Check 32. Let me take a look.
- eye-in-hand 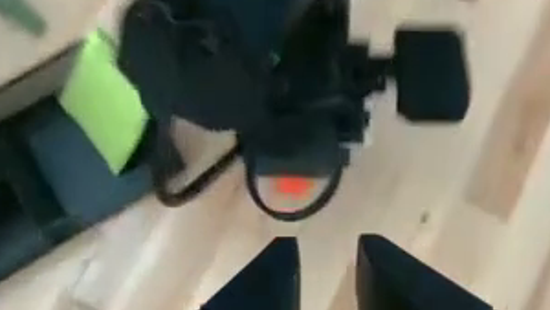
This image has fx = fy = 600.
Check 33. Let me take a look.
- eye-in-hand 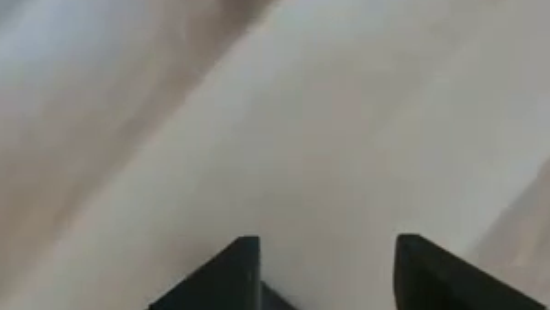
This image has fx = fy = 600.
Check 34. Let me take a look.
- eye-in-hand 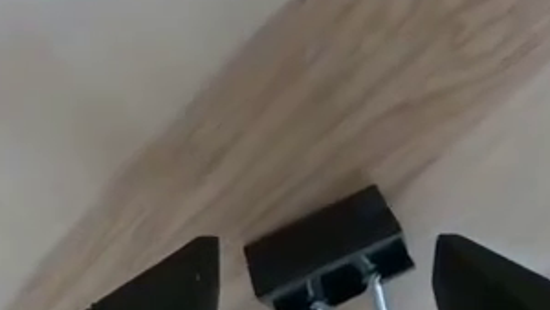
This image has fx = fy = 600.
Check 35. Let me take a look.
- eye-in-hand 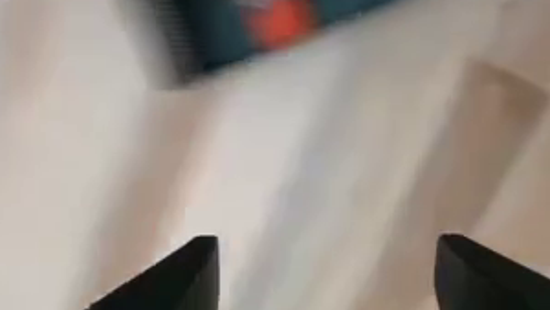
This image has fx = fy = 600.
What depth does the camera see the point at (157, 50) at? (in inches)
10.7 inches
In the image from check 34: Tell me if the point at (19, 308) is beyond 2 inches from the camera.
yes
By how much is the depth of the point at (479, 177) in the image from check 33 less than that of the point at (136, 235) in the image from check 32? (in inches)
10.1 inches
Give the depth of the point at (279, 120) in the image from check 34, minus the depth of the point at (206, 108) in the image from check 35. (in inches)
-5.9 inches
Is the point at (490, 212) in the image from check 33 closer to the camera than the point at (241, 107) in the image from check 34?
no
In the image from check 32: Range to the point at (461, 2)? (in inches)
18.8 inches
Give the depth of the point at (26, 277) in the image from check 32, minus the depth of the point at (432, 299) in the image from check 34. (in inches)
10.7 inches
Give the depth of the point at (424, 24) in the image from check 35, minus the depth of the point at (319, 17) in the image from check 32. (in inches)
-1.6 inches
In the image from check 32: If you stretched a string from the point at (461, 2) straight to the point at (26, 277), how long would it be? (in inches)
15.4 inches
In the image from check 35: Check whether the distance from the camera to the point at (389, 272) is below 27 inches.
yes
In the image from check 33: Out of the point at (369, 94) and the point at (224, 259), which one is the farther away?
the point at (369, 94)
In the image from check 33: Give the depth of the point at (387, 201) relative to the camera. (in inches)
6.4 inches
